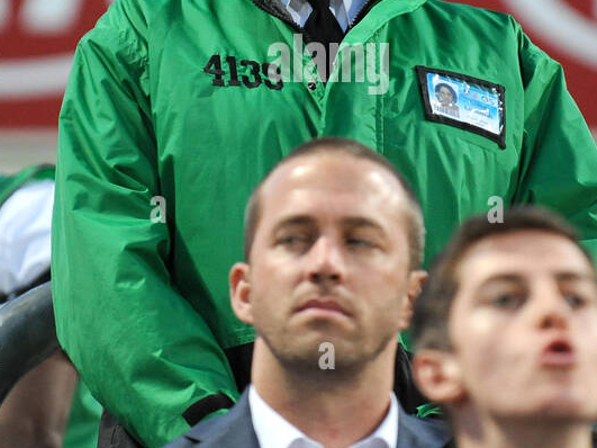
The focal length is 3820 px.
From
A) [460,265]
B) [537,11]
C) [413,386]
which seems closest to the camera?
[460,265]

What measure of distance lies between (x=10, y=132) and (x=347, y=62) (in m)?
9.97

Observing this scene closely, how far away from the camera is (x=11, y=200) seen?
7.01 meters

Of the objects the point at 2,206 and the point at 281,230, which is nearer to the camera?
the point at 281,230

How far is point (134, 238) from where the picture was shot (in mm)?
4910

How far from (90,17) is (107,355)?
10.3 m

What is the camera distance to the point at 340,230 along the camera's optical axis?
13.8ft

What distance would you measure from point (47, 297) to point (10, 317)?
0.07m

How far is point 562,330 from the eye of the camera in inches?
148

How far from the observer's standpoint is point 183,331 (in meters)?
4.85

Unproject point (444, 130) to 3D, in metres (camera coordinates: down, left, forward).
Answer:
(-0.12, -0.19, 4.97)

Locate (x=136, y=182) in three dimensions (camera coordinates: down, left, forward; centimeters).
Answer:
(-5, 21, 506)

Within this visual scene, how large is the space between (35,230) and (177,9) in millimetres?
1750

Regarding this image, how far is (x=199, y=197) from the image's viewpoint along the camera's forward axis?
4.95 metres

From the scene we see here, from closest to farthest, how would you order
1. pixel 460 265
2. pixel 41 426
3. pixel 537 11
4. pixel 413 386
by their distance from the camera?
pixel 460 265 → pixel 413 386 → pixel 41 426 → pixel 537 11

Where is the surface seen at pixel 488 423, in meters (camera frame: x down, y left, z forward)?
(0.20, -0.19, 3.84)

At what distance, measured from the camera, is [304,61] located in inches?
199

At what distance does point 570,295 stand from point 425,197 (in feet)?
3.55

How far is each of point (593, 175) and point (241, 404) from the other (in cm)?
96

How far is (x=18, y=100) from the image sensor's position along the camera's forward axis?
1500 centimetres

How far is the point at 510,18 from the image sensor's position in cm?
539

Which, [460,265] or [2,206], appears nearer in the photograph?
[460,265]

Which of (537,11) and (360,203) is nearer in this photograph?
(360,203)
